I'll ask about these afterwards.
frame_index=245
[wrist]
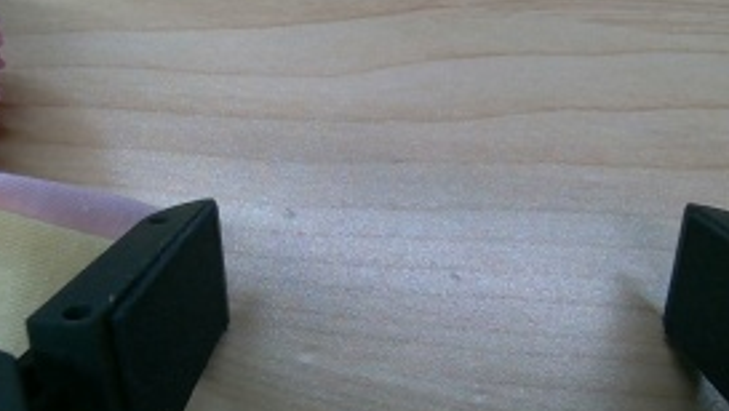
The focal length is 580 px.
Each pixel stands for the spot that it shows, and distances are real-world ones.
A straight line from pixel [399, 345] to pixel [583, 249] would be four centimetres long.
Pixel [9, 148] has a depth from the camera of twelve centimetres.
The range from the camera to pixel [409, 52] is thirteen centimetres.
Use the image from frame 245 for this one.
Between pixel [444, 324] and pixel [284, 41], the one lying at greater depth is pixel [284, 41].
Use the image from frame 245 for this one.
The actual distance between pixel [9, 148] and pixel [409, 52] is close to eight centimetres.
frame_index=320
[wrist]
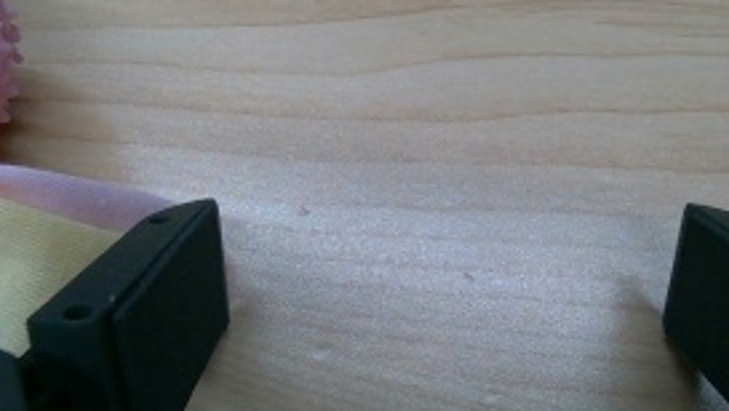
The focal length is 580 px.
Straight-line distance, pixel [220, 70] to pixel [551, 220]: eight centimetres.
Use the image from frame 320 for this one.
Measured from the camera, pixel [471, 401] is nine centimetres away.
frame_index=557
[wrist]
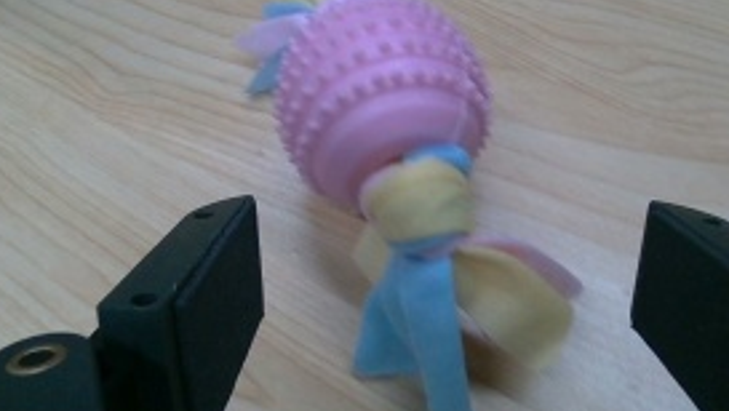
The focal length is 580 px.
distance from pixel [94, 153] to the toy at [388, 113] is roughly eleven centimetres
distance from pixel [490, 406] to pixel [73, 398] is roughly eleven centimetres
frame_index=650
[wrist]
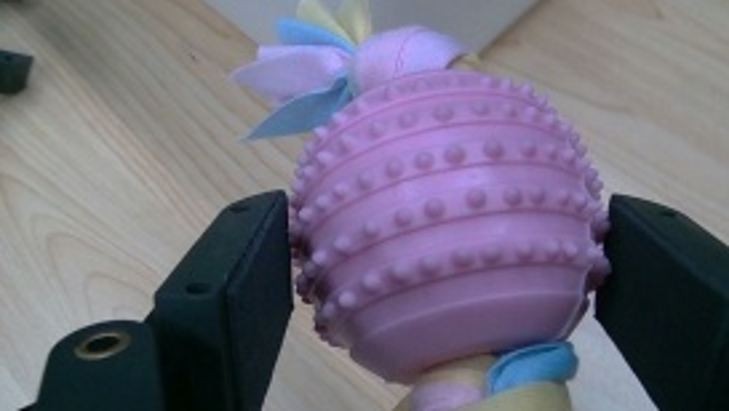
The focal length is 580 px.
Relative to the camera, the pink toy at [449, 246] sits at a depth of eight centimetres.
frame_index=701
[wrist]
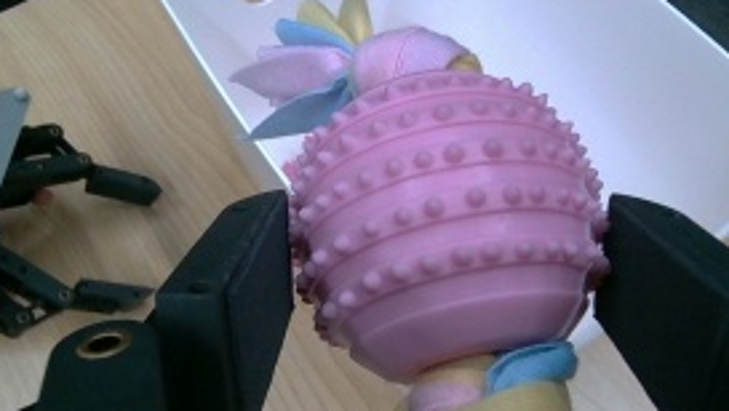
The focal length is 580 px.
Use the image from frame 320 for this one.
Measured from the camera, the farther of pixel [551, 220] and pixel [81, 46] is pixel [81, 46].
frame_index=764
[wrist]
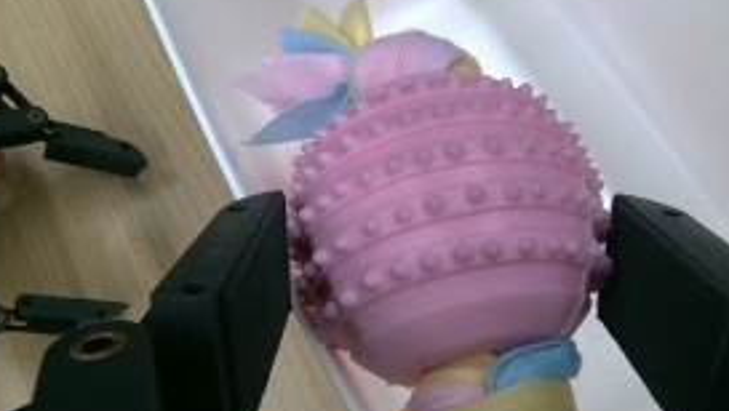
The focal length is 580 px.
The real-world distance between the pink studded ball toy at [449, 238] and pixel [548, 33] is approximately twenty-four centimetres.
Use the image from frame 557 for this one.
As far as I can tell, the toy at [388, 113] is thirteen centimetres from the camera.
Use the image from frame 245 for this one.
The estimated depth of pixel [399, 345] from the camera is ten centimetres.
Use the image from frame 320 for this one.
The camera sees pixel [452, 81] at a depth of twelve centimetres.
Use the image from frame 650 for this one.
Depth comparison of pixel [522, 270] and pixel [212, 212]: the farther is pixel [212, 212].
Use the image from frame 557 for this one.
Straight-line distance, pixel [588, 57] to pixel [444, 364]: thirteen centimetres.
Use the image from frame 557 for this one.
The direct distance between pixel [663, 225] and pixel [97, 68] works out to nineteen centimetres.
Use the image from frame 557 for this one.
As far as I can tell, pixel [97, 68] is twenty-one centimetres from the camera.
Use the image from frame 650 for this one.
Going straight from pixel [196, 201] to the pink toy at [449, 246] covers twenty-one centimetres.
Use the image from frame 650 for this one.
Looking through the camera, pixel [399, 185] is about eight centimetres away.
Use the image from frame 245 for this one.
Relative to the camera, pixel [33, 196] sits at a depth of eight centimetres.
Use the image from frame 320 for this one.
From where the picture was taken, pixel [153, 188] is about eleven centimetres away.
